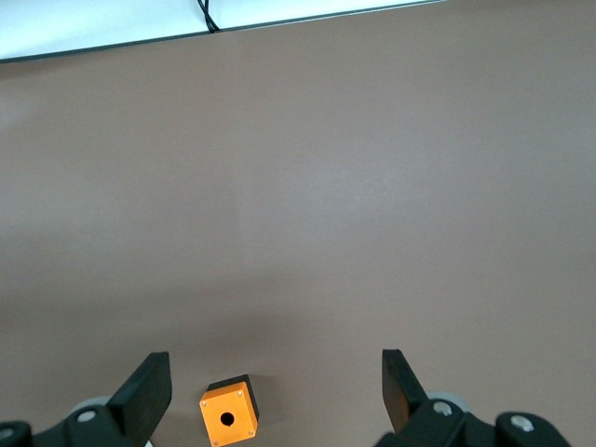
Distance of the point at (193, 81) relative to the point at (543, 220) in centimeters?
65.6cm
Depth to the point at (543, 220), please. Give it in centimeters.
62.2cm
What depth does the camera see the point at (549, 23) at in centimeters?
62.1cm
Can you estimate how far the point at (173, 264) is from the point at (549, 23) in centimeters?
77.6cm
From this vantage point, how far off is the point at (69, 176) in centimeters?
62.5cm
